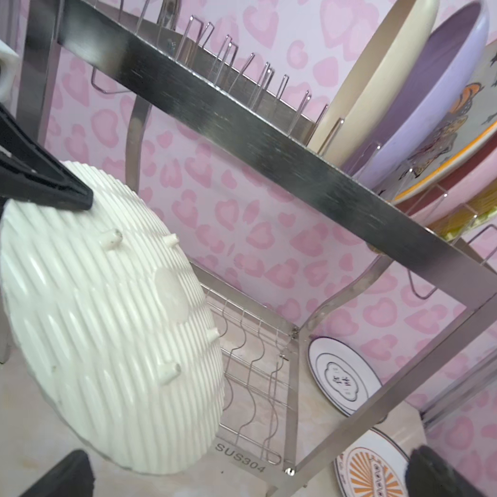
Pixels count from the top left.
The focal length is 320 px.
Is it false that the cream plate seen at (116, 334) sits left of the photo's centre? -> no
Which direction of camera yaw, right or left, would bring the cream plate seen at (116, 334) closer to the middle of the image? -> left
